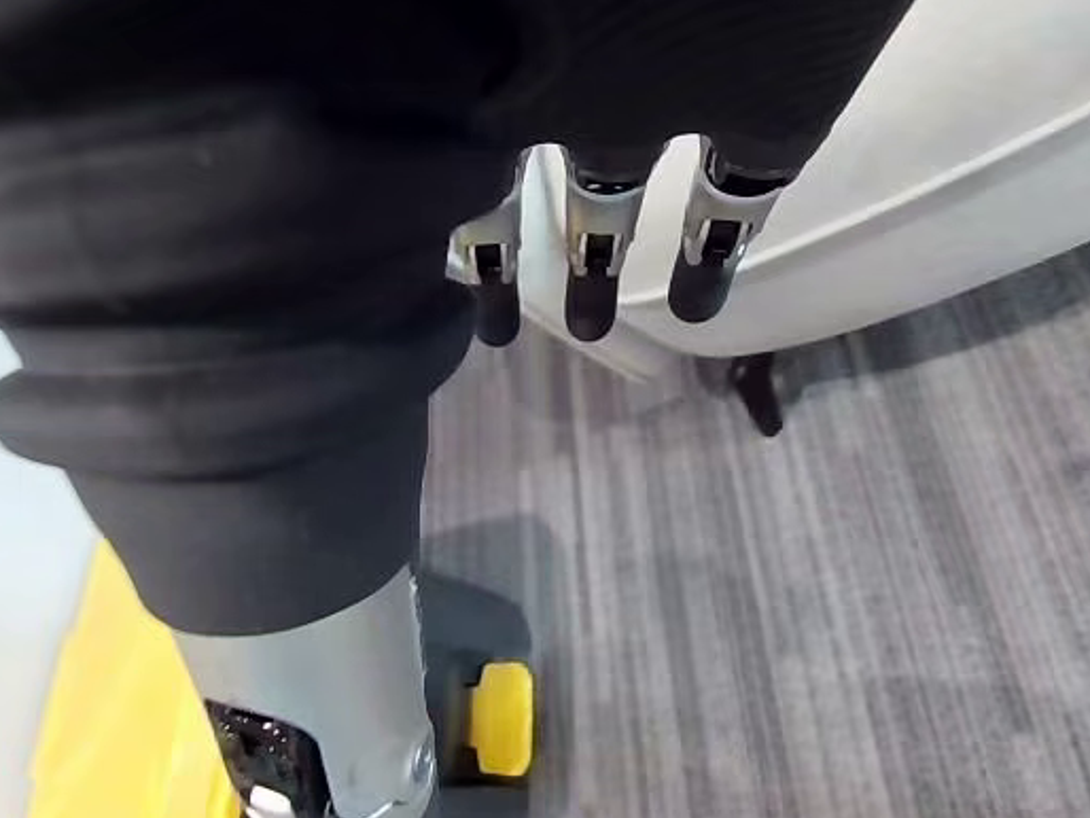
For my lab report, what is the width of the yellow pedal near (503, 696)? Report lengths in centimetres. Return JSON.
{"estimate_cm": 7.5}
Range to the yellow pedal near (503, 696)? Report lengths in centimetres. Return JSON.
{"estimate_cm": 75.8}
